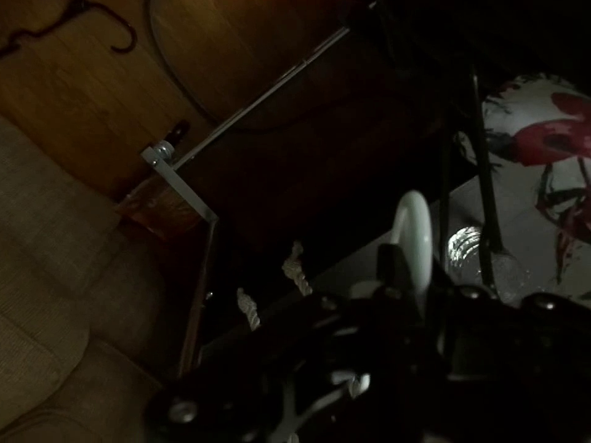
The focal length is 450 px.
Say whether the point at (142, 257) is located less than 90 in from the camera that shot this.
yes
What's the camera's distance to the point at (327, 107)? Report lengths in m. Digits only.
0.84
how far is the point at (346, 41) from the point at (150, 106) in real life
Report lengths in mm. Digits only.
373
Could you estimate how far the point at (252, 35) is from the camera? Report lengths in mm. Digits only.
803
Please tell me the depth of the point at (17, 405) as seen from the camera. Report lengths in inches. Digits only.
22
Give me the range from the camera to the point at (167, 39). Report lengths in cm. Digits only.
80
